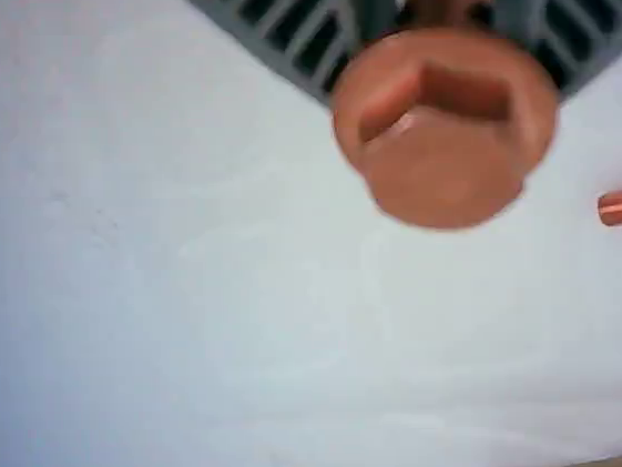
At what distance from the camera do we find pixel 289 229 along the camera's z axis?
0.952 ft

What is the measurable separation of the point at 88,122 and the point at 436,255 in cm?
20.4

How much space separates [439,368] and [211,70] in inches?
8.08

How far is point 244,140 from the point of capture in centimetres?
28.1

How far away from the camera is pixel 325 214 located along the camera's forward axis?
11.22 inches

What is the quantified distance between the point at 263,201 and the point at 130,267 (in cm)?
8.0

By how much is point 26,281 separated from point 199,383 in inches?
3.78

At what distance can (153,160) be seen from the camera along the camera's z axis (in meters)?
0.280

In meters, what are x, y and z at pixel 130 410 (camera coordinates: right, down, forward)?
(-0.084, 0.083, 0.235)

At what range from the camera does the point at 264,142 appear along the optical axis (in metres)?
0.280

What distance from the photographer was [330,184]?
0.281m

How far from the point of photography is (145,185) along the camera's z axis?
27.6 cm

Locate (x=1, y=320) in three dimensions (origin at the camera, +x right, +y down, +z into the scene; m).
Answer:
(-0.142, 0.040, 0.230)

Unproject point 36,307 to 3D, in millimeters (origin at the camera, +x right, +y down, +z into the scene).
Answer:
(-130, 35, 237)

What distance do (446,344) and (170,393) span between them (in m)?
0.148

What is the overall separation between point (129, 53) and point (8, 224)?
0.360ft

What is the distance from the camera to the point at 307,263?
289 mm

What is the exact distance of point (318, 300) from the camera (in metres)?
0.285
